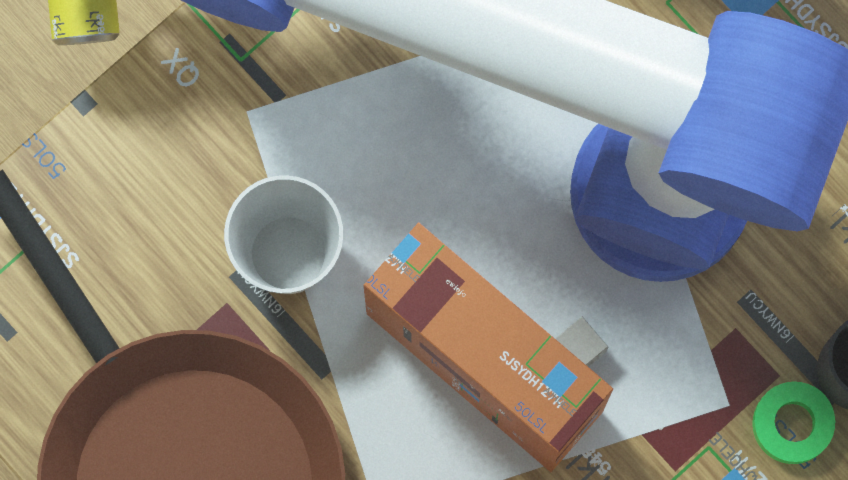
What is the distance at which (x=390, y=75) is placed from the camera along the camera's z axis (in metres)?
2.917

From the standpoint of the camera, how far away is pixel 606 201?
2.758 m

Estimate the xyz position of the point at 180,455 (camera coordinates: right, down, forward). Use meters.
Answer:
(-0.192, 0.170, 2.865)

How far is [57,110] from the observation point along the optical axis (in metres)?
3.530

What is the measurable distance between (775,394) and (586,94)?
1.399ft

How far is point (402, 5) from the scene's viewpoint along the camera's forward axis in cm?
259.0

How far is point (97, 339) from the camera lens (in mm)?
2836

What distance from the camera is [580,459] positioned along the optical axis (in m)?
2.869

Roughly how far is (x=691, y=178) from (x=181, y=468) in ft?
1.896

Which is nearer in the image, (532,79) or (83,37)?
(532,79)

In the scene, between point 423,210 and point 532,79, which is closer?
point 532,79

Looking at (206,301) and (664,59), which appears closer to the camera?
(664,59)

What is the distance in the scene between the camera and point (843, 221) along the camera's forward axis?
289.9 cm

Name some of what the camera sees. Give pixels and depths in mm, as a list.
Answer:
- cup (283,234): 2893 mm

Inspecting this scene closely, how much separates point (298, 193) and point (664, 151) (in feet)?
1.109

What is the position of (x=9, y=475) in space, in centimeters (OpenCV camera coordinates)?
(-39.6, 22.5, 347.4)

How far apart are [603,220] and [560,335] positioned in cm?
12.9

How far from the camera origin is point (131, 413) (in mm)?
2871
